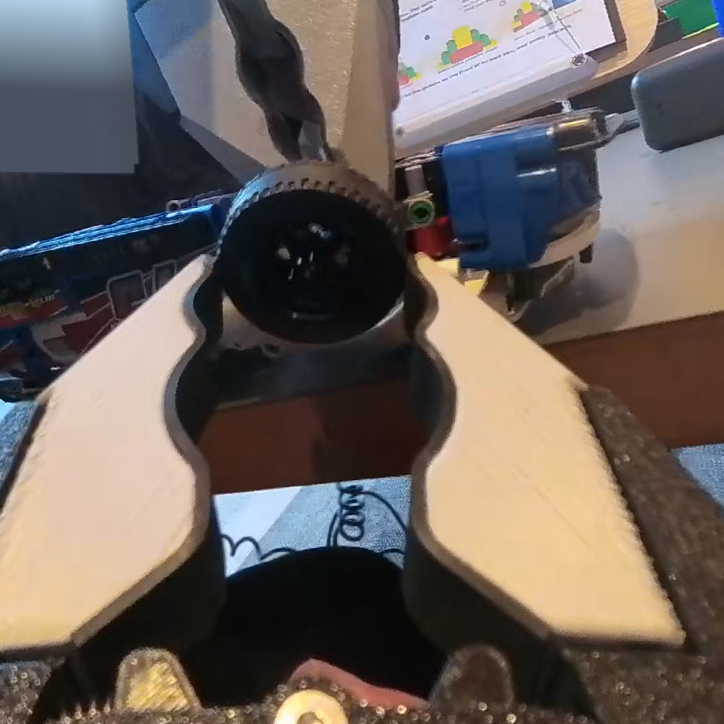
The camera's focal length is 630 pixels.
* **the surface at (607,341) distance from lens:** 0.150 m
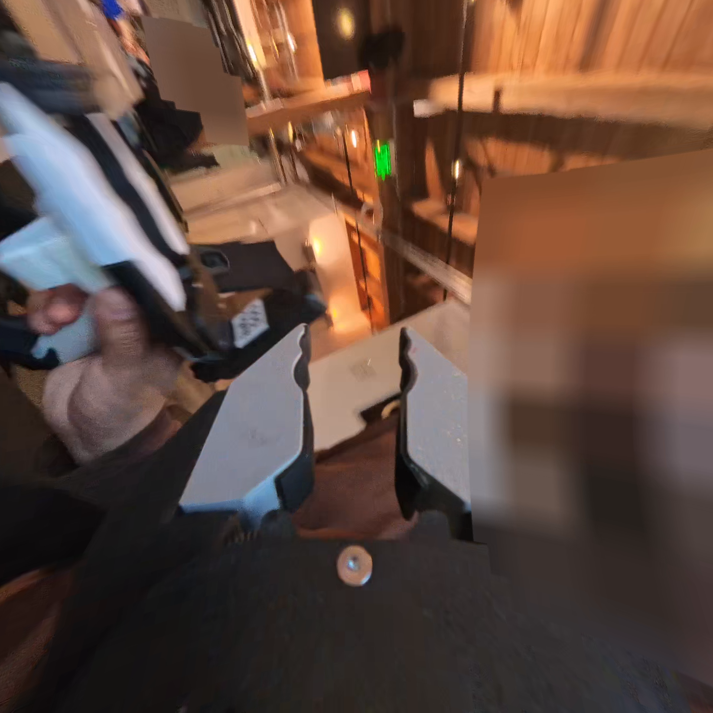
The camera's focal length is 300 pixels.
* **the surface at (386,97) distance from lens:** 3.442 m
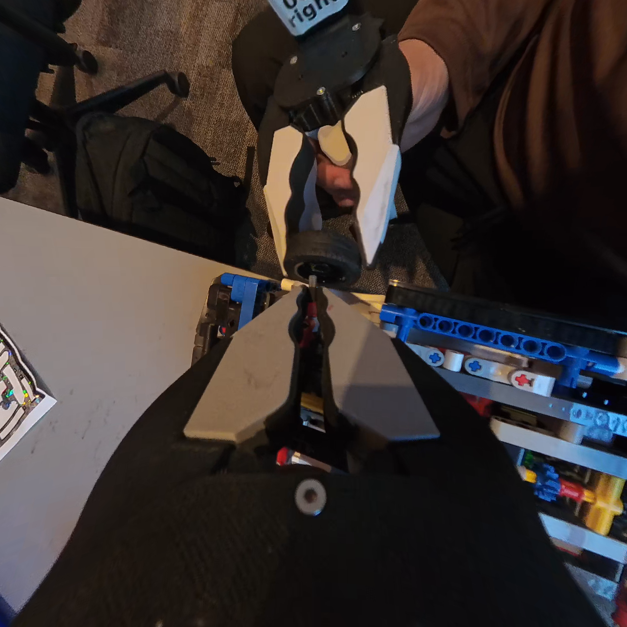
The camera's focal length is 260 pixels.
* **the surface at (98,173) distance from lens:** 0.495 m
